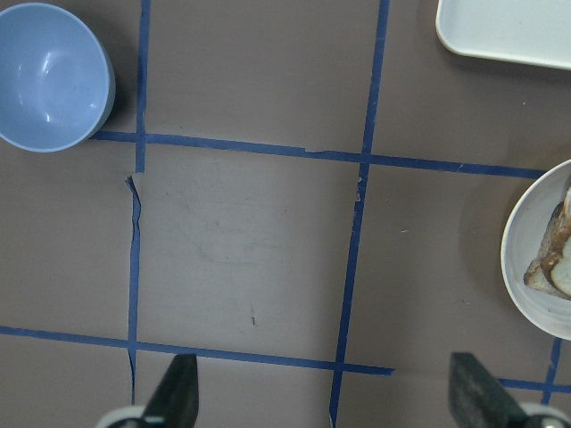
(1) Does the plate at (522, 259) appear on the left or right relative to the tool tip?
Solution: Right.
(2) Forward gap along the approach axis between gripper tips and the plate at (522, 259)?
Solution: 28.3 cm.
